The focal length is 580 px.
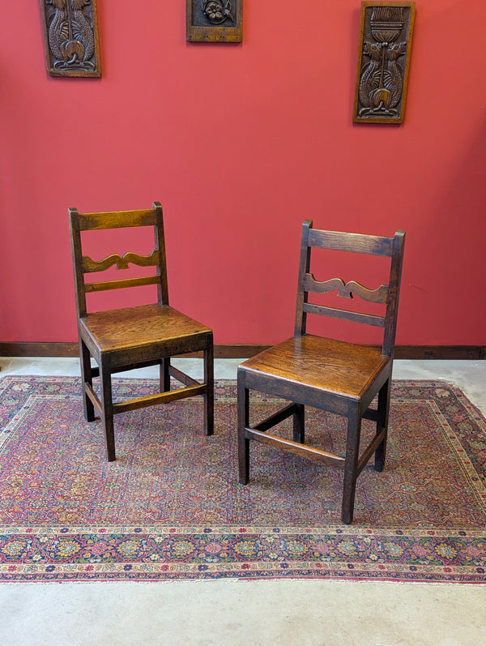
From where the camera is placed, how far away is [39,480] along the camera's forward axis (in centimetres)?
230

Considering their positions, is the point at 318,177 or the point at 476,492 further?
the point at 318,177

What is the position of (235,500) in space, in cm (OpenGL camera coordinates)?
(-3, -67, -220)

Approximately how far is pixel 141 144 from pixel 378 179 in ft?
4.28

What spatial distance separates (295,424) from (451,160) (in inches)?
68.1

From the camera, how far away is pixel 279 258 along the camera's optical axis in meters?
3.32

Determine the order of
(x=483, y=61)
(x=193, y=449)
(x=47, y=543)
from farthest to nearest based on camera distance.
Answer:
(x=483, y=61), (x=193, y=449), (x=47, y=543)

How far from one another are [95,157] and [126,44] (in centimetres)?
59

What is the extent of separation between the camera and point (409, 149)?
10.3 feet

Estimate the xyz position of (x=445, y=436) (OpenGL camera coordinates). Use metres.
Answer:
(0.92, -0.52, -2.64)

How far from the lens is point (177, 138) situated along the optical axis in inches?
123

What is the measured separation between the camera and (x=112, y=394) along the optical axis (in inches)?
117

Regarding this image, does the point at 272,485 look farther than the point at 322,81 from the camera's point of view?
No

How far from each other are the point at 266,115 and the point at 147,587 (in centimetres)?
235

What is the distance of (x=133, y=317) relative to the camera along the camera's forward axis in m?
2.62

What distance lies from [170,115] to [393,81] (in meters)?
1.17

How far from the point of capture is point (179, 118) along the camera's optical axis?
3.09 m

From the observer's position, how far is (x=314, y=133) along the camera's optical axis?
3.11 m

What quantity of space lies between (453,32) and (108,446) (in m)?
2.62

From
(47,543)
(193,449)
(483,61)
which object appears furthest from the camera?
(483,61)

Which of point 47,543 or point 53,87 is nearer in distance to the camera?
point 47,543

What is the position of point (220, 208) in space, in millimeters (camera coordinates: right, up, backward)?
(-124, 637, -3240)

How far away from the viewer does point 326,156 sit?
315cm
